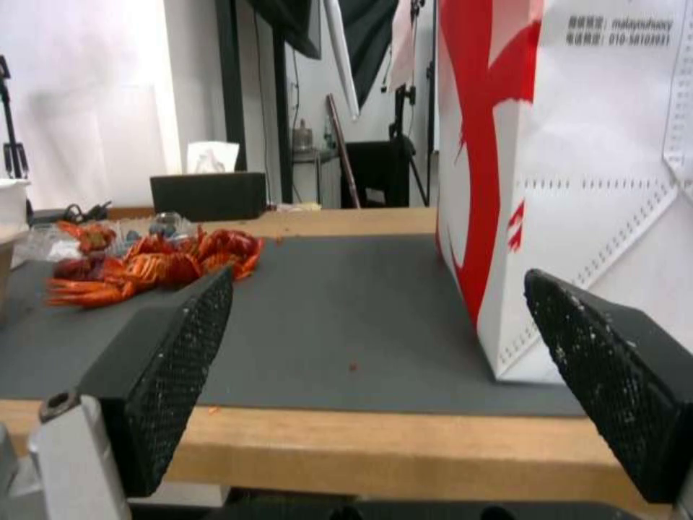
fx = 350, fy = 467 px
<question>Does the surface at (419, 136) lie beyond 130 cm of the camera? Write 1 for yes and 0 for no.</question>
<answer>1</answer>
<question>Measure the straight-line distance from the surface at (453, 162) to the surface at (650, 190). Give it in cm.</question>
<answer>14.4</answer>
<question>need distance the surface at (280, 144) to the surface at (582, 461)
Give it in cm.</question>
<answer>143.8</answer>
